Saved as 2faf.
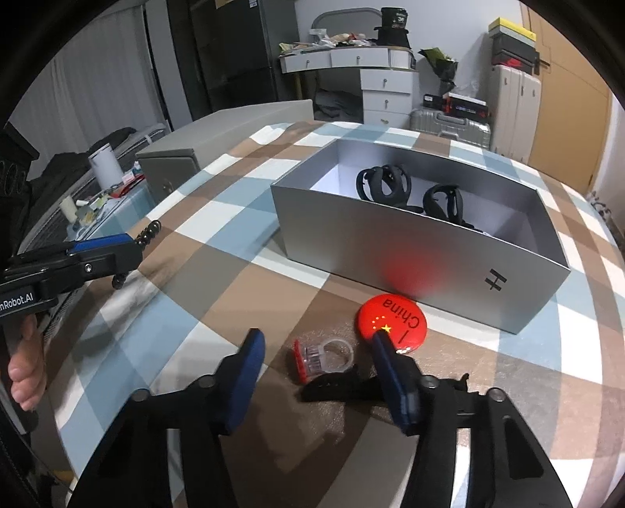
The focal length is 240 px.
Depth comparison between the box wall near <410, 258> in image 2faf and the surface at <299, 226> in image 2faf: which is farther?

the surface at <299, 226> in image 2faf

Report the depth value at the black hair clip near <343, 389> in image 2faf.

4 in

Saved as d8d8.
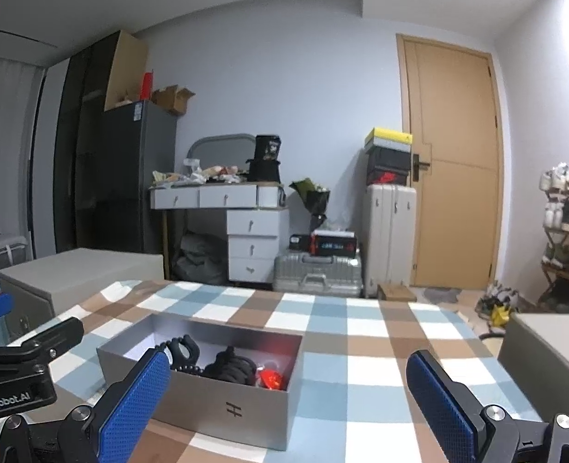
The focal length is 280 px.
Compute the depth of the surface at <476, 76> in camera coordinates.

70 in

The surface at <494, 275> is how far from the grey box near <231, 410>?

98 in

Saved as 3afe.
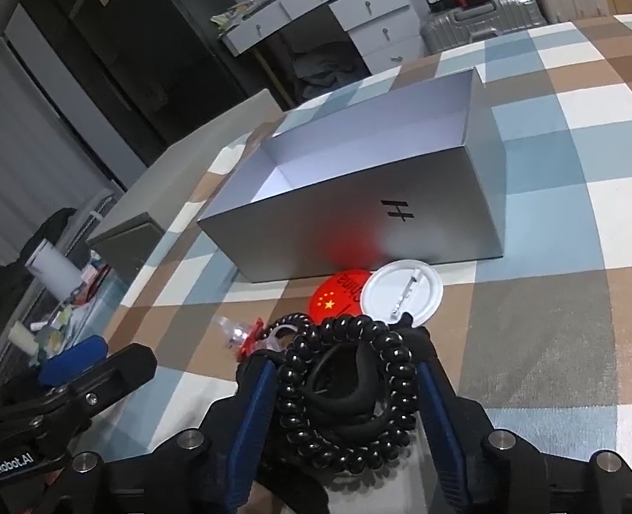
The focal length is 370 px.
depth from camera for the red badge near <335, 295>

8 in

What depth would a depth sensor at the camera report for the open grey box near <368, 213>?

7 in

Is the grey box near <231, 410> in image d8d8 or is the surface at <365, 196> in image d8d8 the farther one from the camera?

the surface at <365, 196> in image d8d8

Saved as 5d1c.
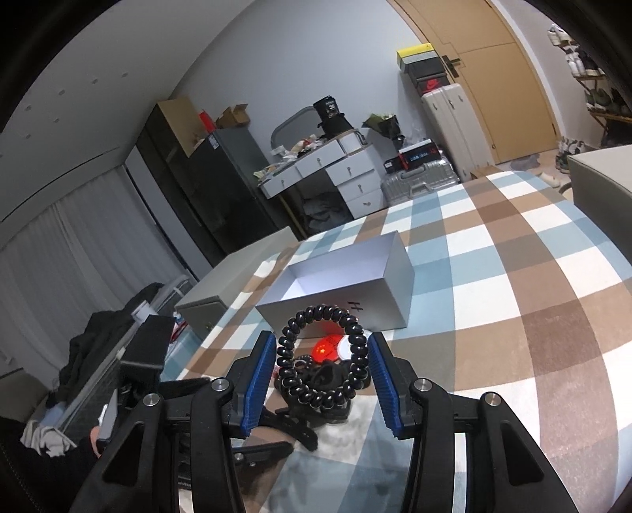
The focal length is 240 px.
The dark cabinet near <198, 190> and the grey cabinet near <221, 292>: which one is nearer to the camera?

the grey cabinet

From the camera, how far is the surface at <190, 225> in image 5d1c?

103 in

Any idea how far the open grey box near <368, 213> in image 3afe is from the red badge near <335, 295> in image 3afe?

2 in

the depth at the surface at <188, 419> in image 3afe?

8 in

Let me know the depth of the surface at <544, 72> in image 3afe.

10 in

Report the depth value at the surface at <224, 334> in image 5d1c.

18 in

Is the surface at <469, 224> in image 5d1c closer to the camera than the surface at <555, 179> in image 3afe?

nope

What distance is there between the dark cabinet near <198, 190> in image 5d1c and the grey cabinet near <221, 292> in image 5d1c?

86 in

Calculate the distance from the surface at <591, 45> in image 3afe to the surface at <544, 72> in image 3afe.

3 in

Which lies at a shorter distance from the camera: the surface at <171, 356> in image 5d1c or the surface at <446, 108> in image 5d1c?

the surface at <171, 356> in image 5d1c

